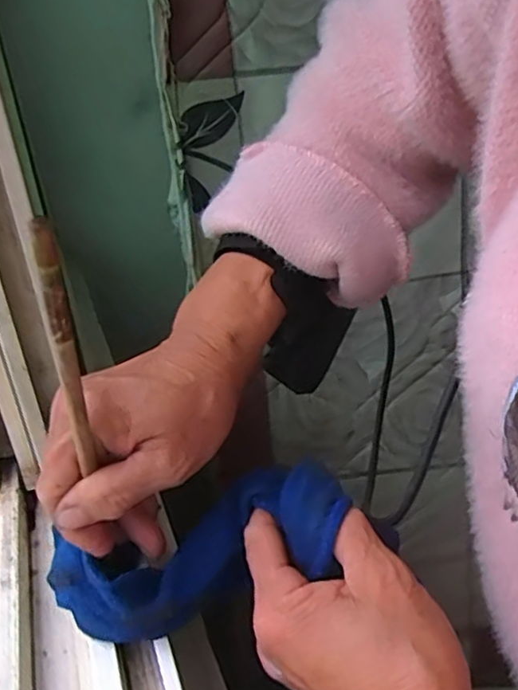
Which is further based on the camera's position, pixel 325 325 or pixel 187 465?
pixel 325 325

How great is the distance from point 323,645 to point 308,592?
0.071ft

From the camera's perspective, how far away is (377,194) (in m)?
0.304

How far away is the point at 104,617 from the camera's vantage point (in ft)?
0.939

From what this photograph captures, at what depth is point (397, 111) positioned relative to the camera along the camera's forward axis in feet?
0.920

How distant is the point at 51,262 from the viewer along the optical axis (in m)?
0.203

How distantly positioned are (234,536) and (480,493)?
0.395ft

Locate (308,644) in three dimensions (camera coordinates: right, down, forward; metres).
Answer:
(0.019, 0.118, 0.245)

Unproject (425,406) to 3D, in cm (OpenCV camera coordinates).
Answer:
(25.8, 9.5, 94.6)

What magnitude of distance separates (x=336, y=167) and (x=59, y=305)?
15.6cm

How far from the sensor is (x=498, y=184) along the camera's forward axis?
0.774 ft

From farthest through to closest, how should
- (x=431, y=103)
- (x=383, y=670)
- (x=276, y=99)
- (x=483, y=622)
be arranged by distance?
(x=483, y=622) → (x=276, y=99) → (x=431, y=103) → (x=383, y=670)

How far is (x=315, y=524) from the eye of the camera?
0.271 metres

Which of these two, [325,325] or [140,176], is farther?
[140,176]

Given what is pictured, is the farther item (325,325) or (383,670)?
(325,325)

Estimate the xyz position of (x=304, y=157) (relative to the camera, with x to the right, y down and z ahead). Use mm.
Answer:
(23, -94, 302)

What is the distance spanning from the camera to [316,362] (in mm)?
356

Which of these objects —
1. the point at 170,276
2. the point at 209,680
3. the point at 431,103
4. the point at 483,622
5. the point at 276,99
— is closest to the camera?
the point at 431,103

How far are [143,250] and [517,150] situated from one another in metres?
0.988

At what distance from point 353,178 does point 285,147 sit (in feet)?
0.128

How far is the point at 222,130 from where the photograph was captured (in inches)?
32.92

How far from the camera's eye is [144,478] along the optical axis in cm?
27.1

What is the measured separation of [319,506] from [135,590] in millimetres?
95
